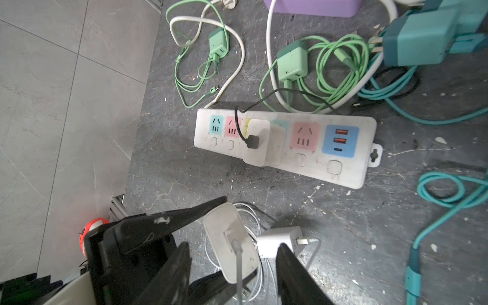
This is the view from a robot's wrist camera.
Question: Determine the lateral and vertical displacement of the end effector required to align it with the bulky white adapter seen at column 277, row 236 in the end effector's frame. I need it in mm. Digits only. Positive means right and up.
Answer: [59, -106]

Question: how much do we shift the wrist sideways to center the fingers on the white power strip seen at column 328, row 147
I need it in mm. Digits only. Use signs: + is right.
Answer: 121

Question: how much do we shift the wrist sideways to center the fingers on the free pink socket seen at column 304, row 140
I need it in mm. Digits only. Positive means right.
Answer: 99

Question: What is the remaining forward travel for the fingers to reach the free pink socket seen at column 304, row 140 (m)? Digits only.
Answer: 0.15

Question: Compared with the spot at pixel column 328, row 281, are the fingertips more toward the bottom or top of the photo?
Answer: top

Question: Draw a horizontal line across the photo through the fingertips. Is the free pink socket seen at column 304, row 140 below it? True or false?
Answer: false

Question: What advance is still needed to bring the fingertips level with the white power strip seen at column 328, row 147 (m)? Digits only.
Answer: 0.13

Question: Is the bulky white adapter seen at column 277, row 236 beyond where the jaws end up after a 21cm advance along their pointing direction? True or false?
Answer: false

